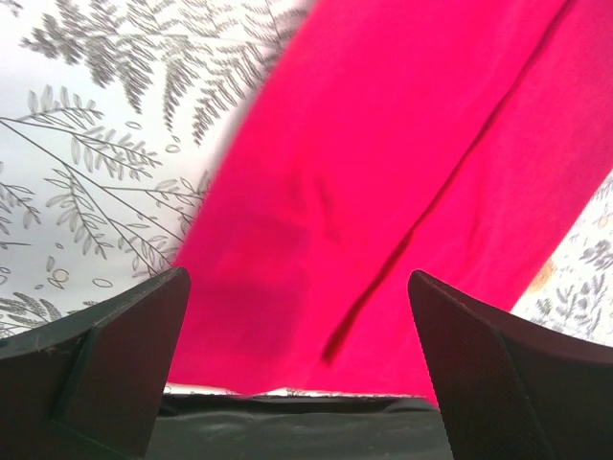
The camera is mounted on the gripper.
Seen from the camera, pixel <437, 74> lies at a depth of 18 centimeters.
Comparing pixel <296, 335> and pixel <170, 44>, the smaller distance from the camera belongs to pixel <170, 44>.
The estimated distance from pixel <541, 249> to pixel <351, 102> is 18 centimeters.
